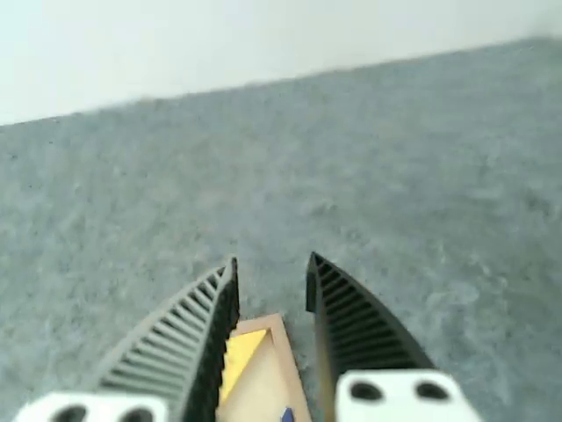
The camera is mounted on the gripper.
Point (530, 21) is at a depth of 56 centimeters.
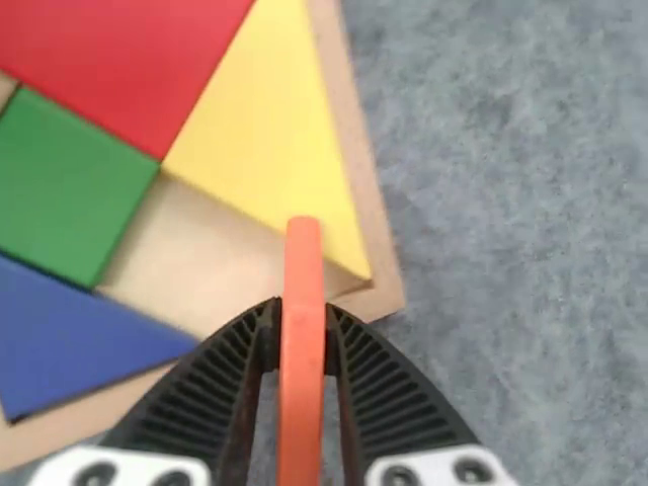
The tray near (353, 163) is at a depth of 14 centimeters.
